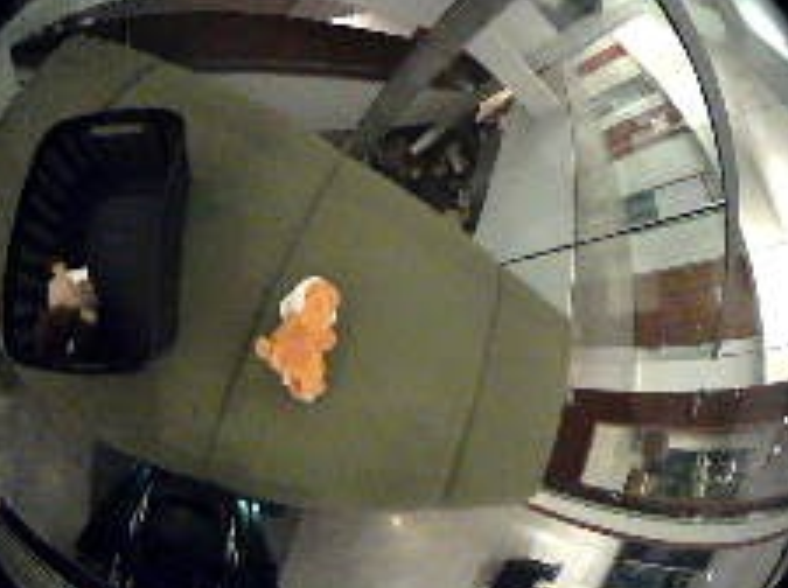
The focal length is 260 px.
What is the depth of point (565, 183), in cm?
281.8
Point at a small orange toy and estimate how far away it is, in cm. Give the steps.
Location: (295, 348)
Edge pixels: (272, 333), (335, 343)
Span in pixels = √((335 - 272)² + (343 - 333)²) = 64 px
True span ≈ 10.2 cm
Distance from the camera = focal length × true span / span in pixels = 260 × 10.2 / 64 = 41.4 cm
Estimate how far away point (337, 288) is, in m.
0.517
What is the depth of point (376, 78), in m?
3.816
